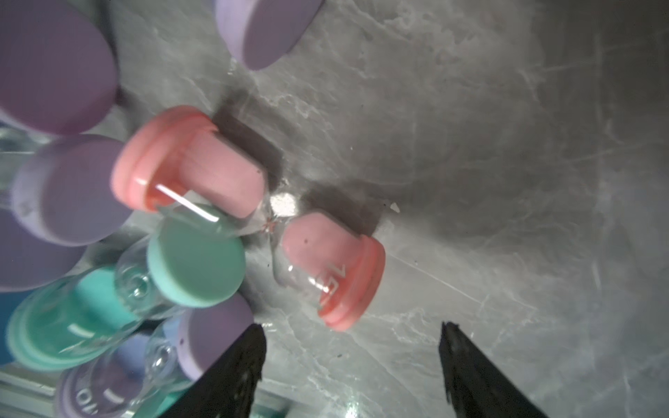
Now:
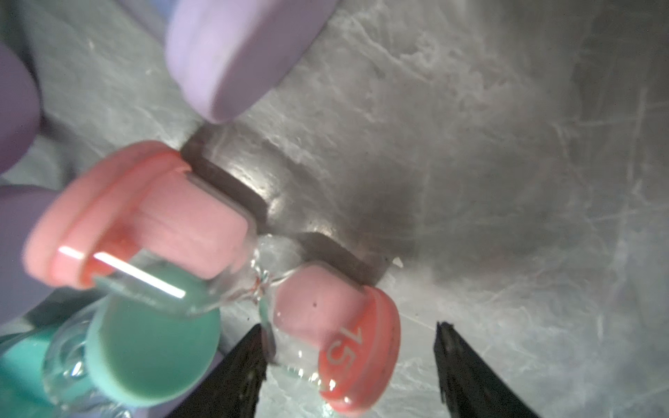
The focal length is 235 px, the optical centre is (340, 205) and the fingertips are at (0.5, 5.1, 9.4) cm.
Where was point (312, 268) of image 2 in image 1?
[313, 214]
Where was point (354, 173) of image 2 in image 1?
[352, 125]
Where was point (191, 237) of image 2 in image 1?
[220, 179]
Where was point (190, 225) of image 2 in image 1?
[218, 170]
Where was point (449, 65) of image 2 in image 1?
[424, 26]
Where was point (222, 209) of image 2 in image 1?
[241, 160]
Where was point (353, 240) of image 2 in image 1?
[354, 186]
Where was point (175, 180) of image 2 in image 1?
[206, 136]
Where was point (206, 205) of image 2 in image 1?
[229, 156]
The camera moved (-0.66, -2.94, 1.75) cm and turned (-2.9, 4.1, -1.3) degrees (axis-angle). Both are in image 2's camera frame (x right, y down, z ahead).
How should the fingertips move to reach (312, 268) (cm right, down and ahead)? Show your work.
In image 1: (313, 214)
Lens distortion: small
With the camera's turn undone = (313, 214) rotated by (2.9, -4.1, 1.3) degrees = (296, 201)
Disparity in y = 201 − 268 = -67 px
Pixels from centre = 201 − 205 = -4 px
Depth = (focal length × move down − pixels from centre × move ahead) / disparity = (235 × (-2.94) − (-4) × 1.75) / (-67) = (-690.9 − (-7)) / (-67) = -683.9 / (-67) = 10.2 cm
Right of the camera = (x − centre x) × depth / focal length = (312 − 340) × 10.2 / 235 = -1.2 cm
Down from the camera = (y − centre y) × depth / focal length = (268 − 205) × 10.2 / 235 = 2.7 cm
Offset = (right, down, depth) − fingertips = (-1.2, 2.7, 10.2) − (0.5, 5.1, 9.4) = (-1.7, -2.4, 0.8) cm
Between the fingers? no
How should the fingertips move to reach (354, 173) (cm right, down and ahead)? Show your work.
In image 1: (352, 125)
Lens distortion: small
With the camera's turn undone = (352, 125) rotated by (2.9, -4.1, 1.3) degrees = (337, 112)
Disparity in y = 112 − 173 = -61 px
Pixels from centre = 112 − 205 = -93 px
Depth = (focal length × move down − pixels from centre × move ahead) / disparity = (235 × (-2.94) − (-93) × 1.75) / (-61) = (-690.9 − (-162.75)) / (-61) = -528.15 / (-61) = 8.7 cm
Right of the camera = (x − centre x) × depth / focal length = (354 − 340) × 8.7 / 235 = 0.5 cm
Down from the camera = (y − centre y) × depth / focal length = (173 − 205) × 8.7 / 235 = -1.2 cm
Offset = (right, down, depth) − fingertips = (0.5, -1.2, 8.7) − (0.5, 5.1, 9.4) = (0.0, -6.3, -0.7) cm
Between the fingers? no
